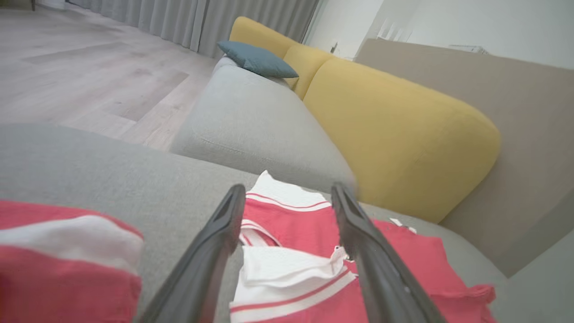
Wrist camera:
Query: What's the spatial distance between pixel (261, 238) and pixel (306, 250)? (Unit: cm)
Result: 6.3 centimetres
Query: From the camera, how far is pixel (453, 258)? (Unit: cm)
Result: 45.9 centimetres
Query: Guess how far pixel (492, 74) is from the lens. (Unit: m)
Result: 0.757 metres
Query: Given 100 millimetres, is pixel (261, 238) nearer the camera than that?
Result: no
